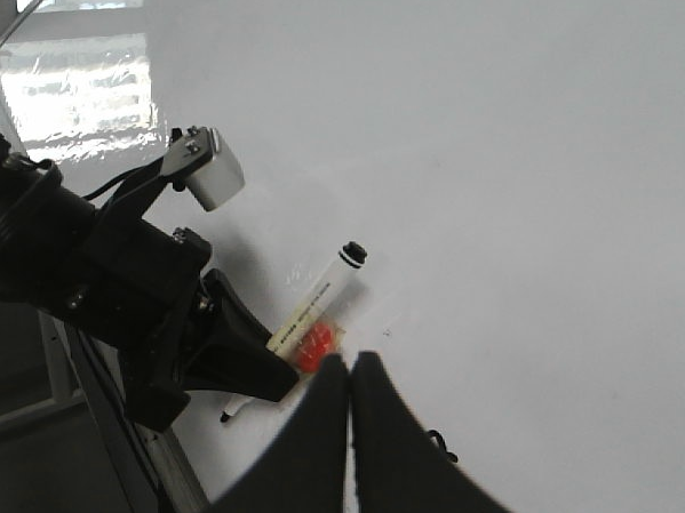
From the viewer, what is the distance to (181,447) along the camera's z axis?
0.363 meters

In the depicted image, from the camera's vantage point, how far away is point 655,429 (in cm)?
24.4

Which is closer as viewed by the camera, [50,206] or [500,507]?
[500,507]

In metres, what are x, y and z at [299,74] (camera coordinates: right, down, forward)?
(-0.035, -0.147, 0.449)

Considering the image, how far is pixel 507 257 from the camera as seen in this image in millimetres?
305

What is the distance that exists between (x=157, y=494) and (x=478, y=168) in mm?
294

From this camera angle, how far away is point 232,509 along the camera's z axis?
6.5 centimetres

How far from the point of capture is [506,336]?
0.290 m

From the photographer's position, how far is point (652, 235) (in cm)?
27.2

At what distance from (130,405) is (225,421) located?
8.8cm

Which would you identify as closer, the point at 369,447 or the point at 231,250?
the point at 369,447

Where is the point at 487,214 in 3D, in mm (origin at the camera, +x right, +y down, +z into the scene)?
(84, -24, 321)

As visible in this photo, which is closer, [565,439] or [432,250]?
[565,439]

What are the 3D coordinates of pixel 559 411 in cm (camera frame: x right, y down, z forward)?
(10.2, 7.3, 26.5)

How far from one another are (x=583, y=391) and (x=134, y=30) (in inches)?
22.85

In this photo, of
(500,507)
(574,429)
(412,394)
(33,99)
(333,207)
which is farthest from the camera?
(33,99)

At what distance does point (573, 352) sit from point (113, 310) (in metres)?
0.225

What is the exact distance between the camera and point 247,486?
70 mm

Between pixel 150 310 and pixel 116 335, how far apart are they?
23 mm

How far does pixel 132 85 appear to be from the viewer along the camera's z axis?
0.572 meters

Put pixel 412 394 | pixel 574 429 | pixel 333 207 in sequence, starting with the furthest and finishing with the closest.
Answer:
pixel 333 207 → pixel 412 394 → pixel 574 429

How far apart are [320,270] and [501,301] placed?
121 millimetres

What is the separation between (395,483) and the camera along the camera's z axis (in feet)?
0.226
